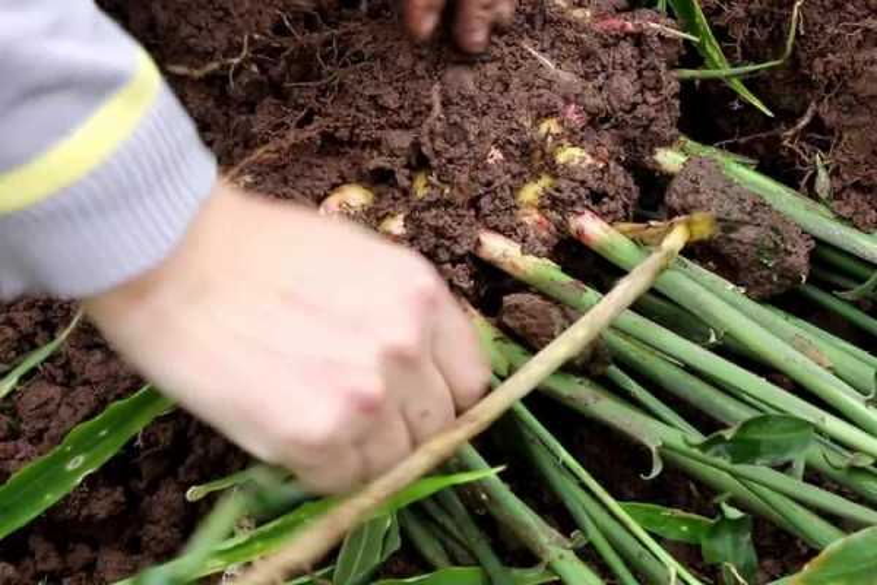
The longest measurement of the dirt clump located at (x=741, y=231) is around four centimetres.
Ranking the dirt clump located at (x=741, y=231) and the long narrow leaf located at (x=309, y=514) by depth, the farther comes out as the dirt clump.
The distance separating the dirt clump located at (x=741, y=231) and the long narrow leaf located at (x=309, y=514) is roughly fifteen centimetres.
